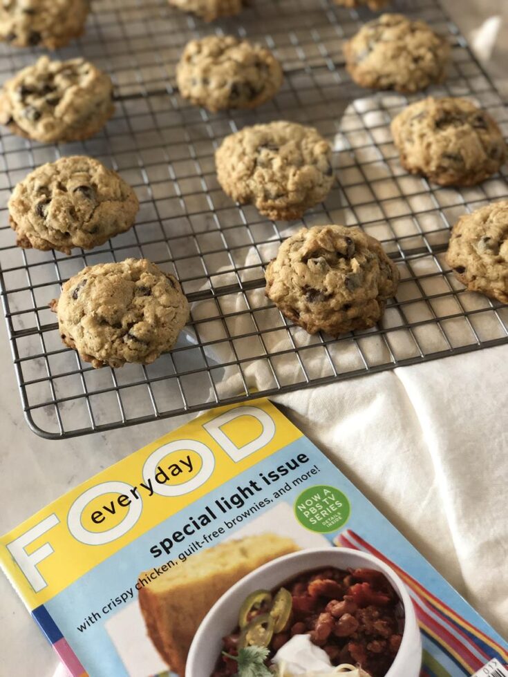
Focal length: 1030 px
Input: Which is nearer to us in this shot, the point at (506,86) or the point at (427,543)?
[A] the point at (427,543) [B] the point at (506,86)
Output: A
Input: Say the depth of the chocolate chip cookie at (120,312).
[A] 73.2 centimetres [B] 46.5 centimetres
Output: B
Input: How far is the point at (427,543) located from the chocolate chip cookie at (120,312)?
[A] 63.2 centimetres [B] 32.6 centimetres [C] 8.7 centimetres [D] 16.8 centimetres
Output: D
Input: camera to the point at (262,452) distance pls
[A] 9.4 centimetres [B] 27.3 centimetres [C] 16.0 centimetres [D] 46.3 centimetres
Output: D
Input: Work out how far the point at (45,153) is from the point at (506,86).
[A] 11.6 centimetres [B] 17.9 centimetres [C] 42.4 centimetres [D] 27.5 centimetres
Output: D
Input: Checking: how far is the point at (45,153) from my camera right now?
[A] 57.2 centimetres [B] 125.7 centimetres
Output: A
